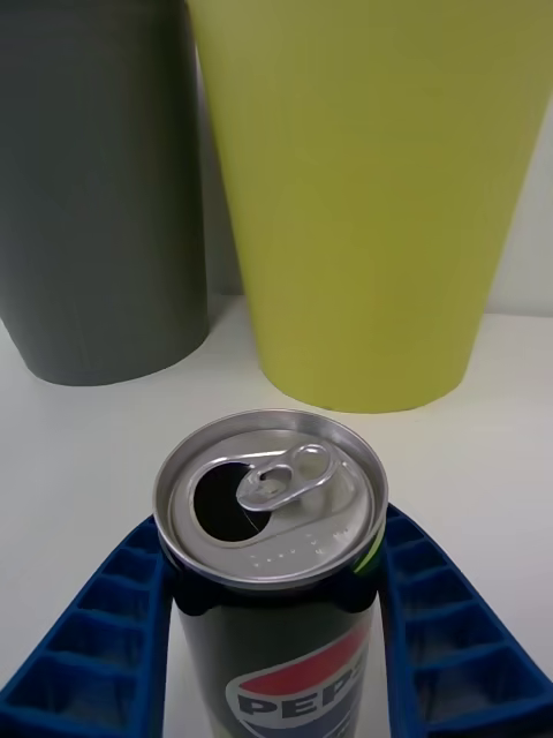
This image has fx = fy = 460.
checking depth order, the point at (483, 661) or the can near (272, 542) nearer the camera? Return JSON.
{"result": "point at (483, 661)"}
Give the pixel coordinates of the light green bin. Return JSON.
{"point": [369, 196]}
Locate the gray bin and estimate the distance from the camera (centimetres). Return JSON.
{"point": [98, 196], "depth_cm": 26.1}
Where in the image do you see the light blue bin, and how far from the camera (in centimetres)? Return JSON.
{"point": null, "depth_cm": null}
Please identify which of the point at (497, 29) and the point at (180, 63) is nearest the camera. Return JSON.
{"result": "point at (497, 29)"}
